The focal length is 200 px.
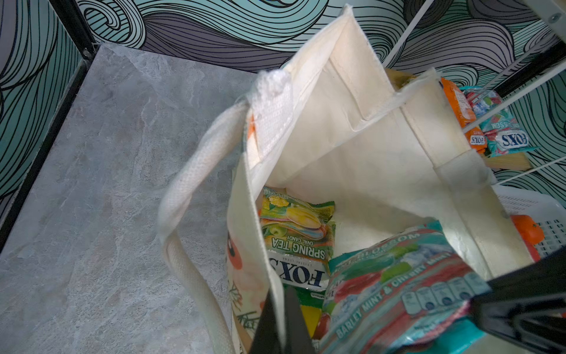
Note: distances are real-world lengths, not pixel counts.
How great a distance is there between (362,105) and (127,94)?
46.4 cm

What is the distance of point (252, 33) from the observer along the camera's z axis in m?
0.483

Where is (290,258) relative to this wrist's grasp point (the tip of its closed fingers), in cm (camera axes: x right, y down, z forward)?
(1.6, 4.1, 15.9)

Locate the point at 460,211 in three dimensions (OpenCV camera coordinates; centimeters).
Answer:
(17.9, 2.7, 19.5)

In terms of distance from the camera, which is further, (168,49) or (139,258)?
(168,49)

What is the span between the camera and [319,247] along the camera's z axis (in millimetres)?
269

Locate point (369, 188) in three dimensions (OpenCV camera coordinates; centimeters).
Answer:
(12.1, 0.8, 26.5)

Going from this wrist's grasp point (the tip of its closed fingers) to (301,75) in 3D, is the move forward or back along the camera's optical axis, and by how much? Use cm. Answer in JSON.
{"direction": "forward", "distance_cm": 2.0}

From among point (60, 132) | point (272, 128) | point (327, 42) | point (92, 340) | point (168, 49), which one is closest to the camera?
point (272, 128)

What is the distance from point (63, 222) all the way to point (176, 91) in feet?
0.983

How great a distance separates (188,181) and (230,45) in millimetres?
522

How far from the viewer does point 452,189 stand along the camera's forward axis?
0.194m

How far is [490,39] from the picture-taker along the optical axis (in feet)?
1.762

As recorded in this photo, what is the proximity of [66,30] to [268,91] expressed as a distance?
0.608 meters

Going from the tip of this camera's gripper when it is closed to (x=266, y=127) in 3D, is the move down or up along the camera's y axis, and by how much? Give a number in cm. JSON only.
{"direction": "up", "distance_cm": 7.6}

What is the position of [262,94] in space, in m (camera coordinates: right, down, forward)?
(-0.007, -0.036, 0.088)

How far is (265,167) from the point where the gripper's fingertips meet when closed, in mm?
63

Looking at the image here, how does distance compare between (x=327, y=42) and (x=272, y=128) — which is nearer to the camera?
(x=272, y=128)

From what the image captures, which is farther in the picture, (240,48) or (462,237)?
(240,48)

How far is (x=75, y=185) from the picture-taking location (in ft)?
1.037

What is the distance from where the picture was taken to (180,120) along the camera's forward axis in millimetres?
415

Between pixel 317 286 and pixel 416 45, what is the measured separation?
2.120 feet

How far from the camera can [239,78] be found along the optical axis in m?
0.510

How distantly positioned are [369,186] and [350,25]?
0.603ft

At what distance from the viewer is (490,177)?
173mm

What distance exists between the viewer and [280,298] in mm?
77

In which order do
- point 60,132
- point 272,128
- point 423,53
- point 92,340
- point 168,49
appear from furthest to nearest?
point 423,53 > point 168,49 > point 60,132 > point 92,340 > point 272,128
